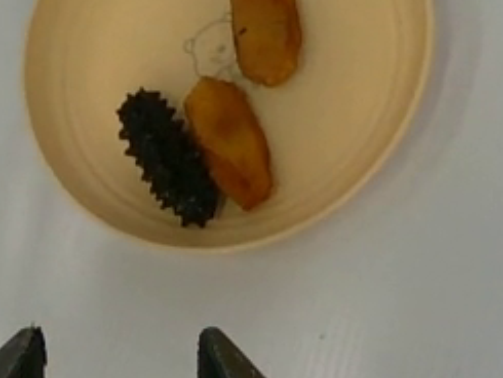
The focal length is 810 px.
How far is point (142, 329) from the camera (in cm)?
39.4
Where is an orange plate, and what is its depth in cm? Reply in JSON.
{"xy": [132, 15], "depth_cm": 41.6}
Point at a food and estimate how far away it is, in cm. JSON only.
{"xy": [265, 15], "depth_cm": 36.9}
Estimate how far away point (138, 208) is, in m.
0.397
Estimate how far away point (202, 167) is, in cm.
37.8
